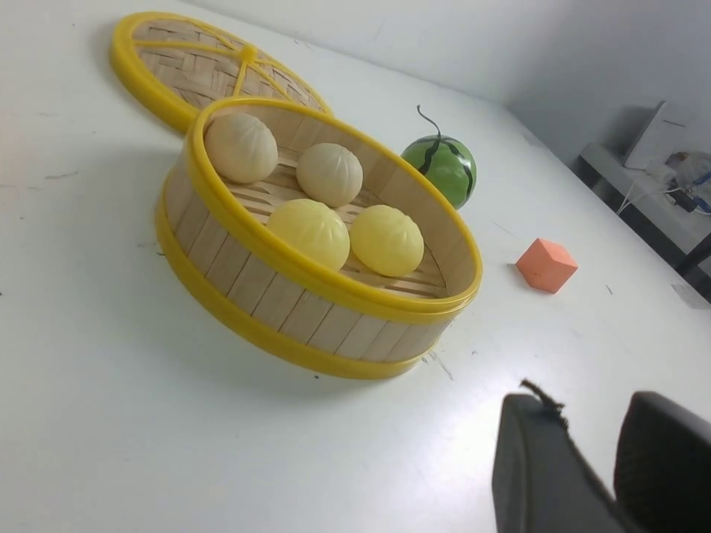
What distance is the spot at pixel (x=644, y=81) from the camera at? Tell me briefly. 1298 millimeters, roughly.
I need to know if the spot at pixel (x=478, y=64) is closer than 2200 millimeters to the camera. yes
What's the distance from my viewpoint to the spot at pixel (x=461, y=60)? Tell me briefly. 1040 millimeters.
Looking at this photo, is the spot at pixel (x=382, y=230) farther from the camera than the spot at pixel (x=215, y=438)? yes
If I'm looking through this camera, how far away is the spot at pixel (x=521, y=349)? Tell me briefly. 542 millimeters, roughly.
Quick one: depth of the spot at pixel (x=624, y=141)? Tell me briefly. 1424 millimeters from the camera.
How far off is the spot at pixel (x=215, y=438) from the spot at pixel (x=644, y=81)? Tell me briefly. Around 1231 millimeters, point to point.
